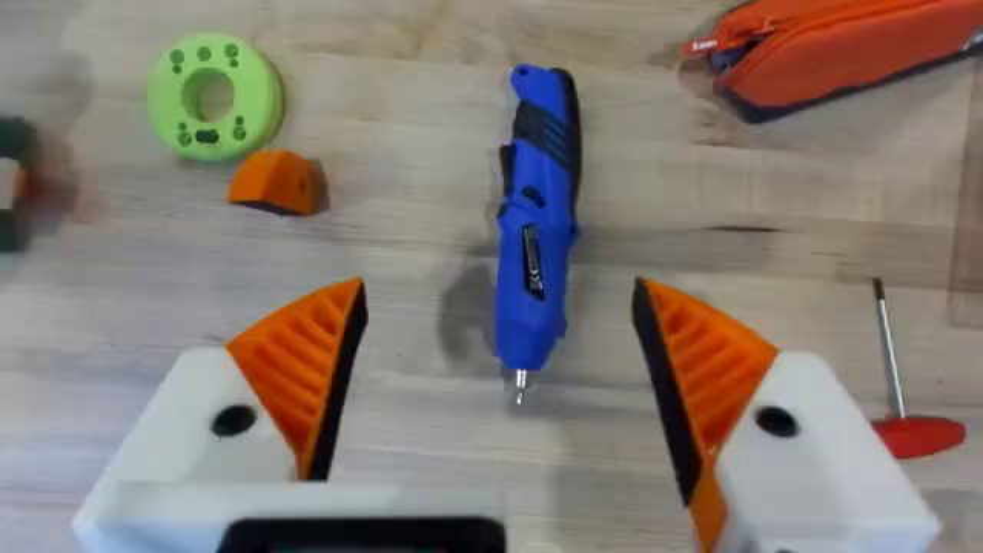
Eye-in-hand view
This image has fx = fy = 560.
Query: Not the length, the width: how wide is the blue screwdriver? A rough figure will do.
Result: 2 in.
Query: Looking at this picture, how long is the blue screwdriver? A rough figure will do.
Result: 8 in.
Query: How far from the camera would you say the blue screwdriver is? A rough figure will do.
Result: 14 in.
Query: Can you tell how far the orange pouch is from the camera? A rough figure will do.
Result: 13 in.
